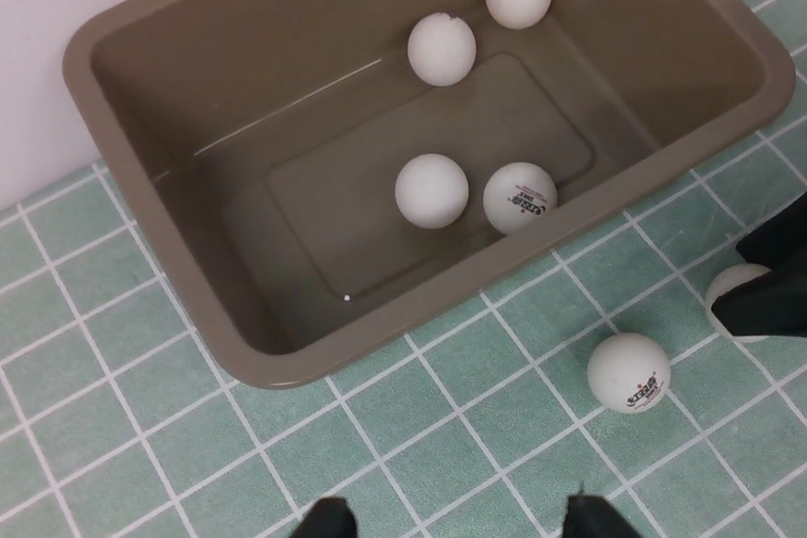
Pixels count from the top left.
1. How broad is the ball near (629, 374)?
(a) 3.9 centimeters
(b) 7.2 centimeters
a
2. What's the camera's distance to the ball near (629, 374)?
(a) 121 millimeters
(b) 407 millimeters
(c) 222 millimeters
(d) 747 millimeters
b
